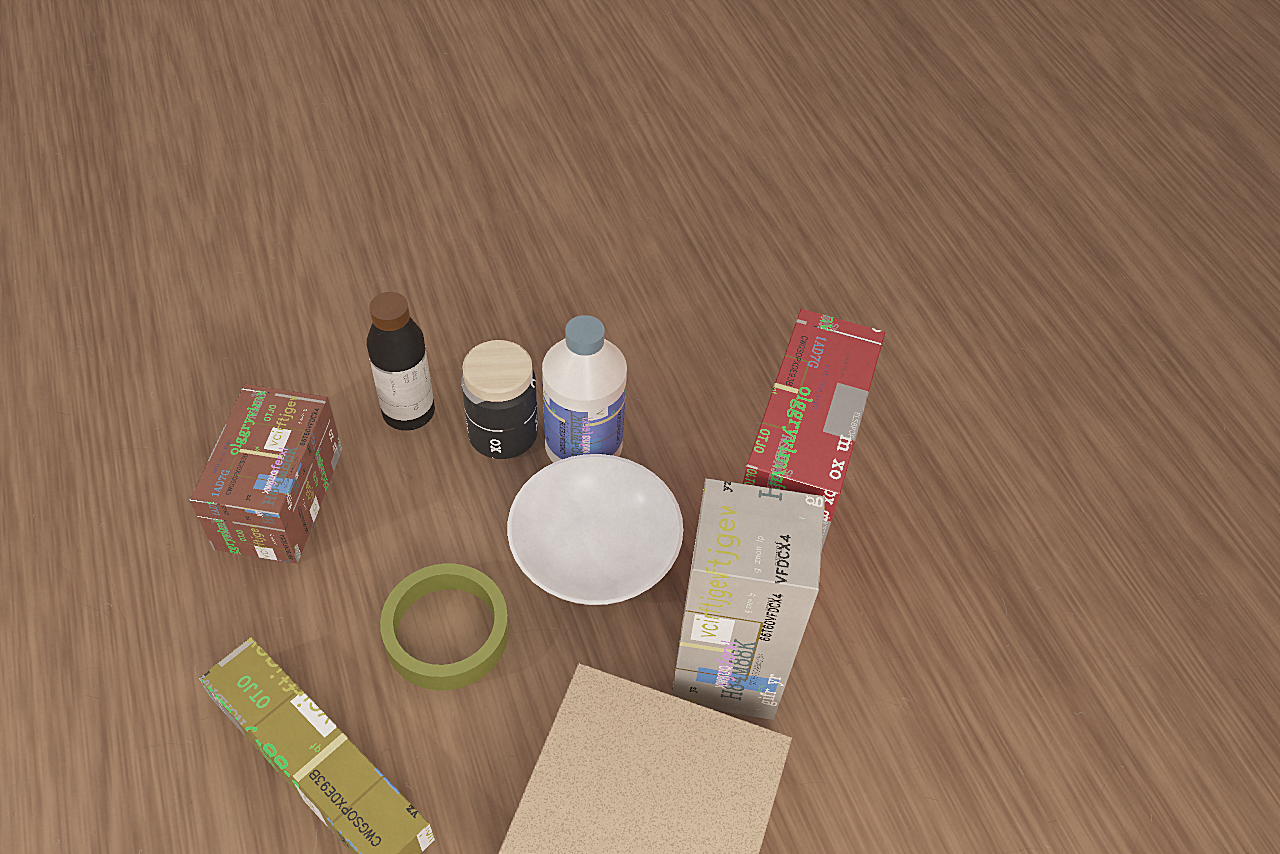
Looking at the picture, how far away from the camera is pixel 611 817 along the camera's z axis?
74.8 centimetres

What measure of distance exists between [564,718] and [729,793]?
12.1cm

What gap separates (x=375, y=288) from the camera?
3.618 feet

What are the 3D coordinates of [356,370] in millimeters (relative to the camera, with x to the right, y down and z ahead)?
(-255, -51, 1042)

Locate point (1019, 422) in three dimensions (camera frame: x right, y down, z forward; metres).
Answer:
(0.341, -0.004, 1.041)

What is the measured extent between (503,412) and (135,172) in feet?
1.765

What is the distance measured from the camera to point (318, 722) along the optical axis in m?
0.806

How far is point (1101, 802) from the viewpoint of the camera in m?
0.836

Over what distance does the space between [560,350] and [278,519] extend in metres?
0.249

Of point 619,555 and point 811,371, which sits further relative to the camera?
point 619,555

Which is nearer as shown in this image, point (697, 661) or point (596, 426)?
point (697, 661)

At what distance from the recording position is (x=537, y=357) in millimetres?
1061

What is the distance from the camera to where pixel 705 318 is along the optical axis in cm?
109.9

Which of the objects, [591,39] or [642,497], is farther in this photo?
[591,39]

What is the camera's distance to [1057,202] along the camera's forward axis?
3.999 feet

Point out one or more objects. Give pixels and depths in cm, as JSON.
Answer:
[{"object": "jar", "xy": [500, 399], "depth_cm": 92.3}]

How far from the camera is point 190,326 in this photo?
1.065m

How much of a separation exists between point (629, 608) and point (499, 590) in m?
0.104
